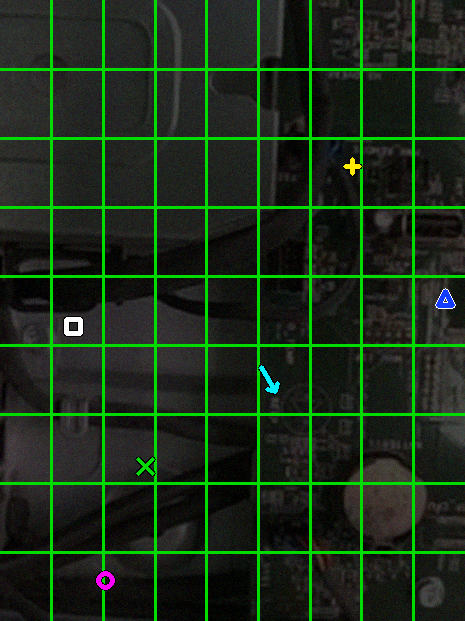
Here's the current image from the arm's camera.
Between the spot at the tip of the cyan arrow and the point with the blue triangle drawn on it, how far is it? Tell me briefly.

Around 4.7 centimetres.

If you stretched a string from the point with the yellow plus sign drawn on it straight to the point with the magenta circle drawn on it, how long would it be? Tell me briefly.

About 12.2 centimetres apart.

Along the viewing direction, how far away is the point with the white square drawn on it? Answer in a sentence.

The camera is 23.6 centimetres from the point with the white square drawn on it.

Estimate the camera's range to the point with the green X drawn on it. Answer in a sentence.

The depth is 24.1 centimetres.

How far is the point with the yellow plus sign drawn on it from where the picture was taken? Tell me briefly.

22.8 centimetres.

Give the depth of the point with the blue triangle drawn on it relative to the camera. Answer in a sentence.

The depth is 22.9 centimetres.

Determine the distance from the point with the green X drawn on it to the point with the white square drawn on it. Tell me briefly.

roughly 4.1 centimetres

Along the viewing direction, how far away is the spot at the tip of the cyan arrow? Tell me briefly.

22.6 centimetres.

